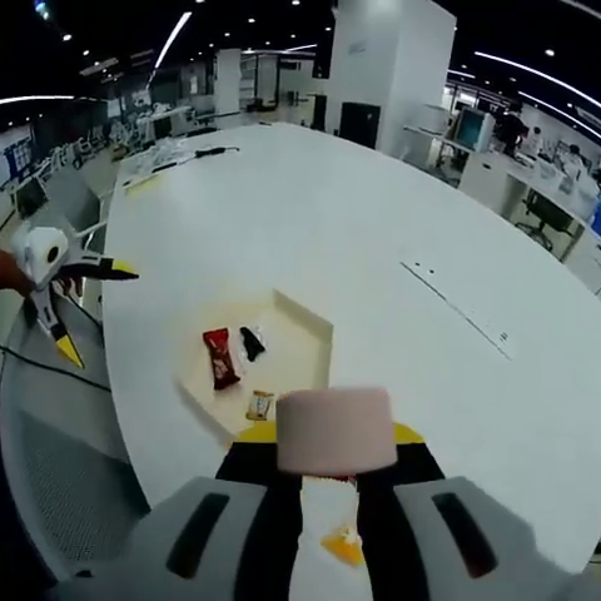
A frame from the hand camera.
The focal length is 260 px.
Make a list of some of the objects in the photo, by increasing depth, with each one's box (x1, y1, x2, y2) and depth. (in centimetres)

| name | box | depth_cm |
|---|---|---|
| yellow candy wrapper | [245, 391, 274, 421] | 29.5 |
| red snack packet | [203, 328, 240, 391] | 34.5 |
| black plastic part | [240, 327, 265, 362] | 35.0 |
| white tray | [178, 290, 333, 444] | 37.3 |
| computer monitor | [455, 108, 485, 149] | 177.6 |
| white cabinet | [458, 153, 525, 215] | 183.6 |
| computer monitor | [153, 116, 172, 139] | 365.4 |

